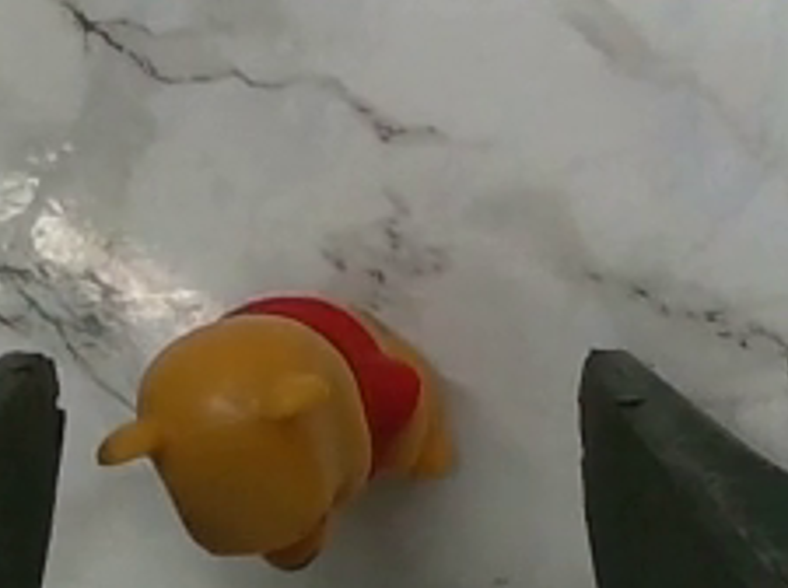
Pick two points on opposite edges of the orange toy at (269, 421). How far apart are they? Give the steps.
Physical span ≈ 2.3 cm
Opposite edges: (207, 327), (332, 514)
Span in pixels = √((332 − 207)² + (514 − 327)²) = 225 px
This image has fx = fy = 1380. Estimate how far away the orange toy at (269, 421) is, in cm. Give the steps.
Depth = focal length × physical span ÷ span in pixels = 1380 × 2.3 ÷ 225 = 14.1 cm
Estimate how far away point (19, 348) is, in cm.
19.2
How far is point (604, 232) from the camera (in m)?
0.175
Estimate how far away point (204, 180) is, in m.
0.185
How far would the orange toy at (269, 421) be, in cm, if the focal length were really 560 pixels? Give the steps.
Depth = focal length × physical span ÷ span in pixels = 560 × 2.3 ÷ 225 = 5.7 cm
